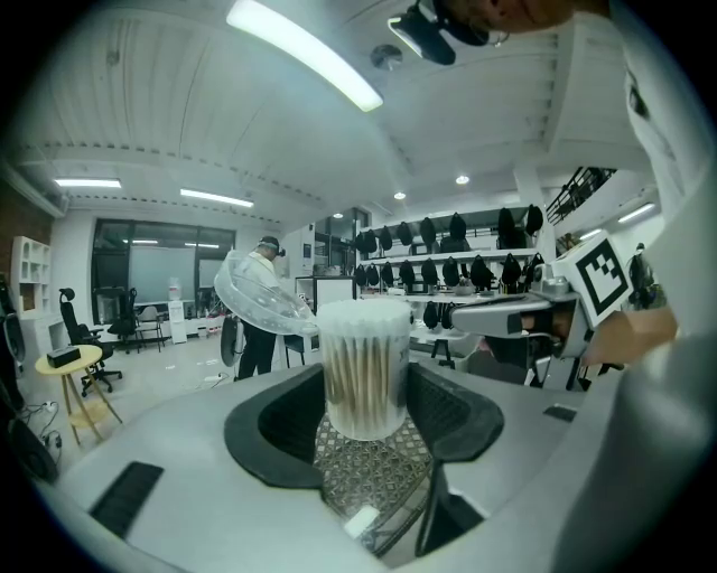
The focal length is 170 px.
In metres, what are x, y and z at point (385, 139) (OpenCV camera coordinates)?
(0.278, -1.730, 1.640)

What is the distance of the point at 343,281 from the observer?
159.9 cm

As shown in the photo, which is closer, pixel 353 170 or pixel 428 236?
pixel 428 236

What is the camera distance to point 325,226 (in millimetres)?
6071

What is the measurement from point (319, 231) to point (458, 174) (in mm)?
4831

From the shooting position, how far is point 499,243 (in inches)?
53.02

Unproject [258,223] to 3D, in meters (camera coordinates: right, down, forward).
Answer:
(-2.779, -1.632, 3.953)

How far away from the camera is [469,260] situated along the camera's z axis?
1479mm

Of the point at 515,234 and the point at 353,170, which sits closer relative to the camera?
the point at 515,234

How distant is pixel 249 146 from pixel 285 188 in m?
1.11

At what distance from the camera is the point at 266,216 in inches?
150.95

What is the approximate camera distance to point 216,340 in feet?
8.94

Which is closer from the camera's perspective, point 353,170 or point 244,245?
point 353,170

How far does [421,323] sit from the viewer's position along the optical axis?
1.90 meters

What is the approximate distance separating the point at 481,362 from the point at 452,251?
3.749 feet

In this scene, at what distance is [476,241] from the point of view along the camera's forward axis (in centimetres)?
540.6

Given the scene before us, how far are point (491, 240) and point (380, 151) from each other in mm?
5665

